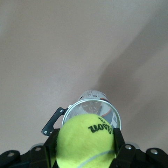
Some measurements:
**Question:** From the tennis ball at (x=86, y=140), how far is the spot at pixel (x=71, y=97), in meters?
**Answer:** 0.371 m.

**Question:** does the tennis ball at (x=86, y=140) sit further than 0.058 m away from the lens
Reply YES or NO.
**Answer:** YES.

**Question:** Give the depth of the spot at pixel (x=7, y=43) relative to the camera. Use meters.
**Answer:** 0.475 m.

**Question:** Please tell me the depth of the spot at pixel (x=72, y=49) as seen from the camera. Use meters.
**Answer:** 0.434 m.

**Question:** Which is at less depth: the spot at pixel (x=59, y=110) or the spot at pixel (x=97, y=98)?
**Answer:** The spot at pixel (x=97, y=98).

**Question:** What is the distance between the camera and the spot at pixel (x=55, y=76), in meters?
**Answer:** 0.477 m.

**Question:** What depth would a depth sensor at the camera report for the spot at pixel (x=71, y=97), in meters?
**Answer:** 0.490 m.

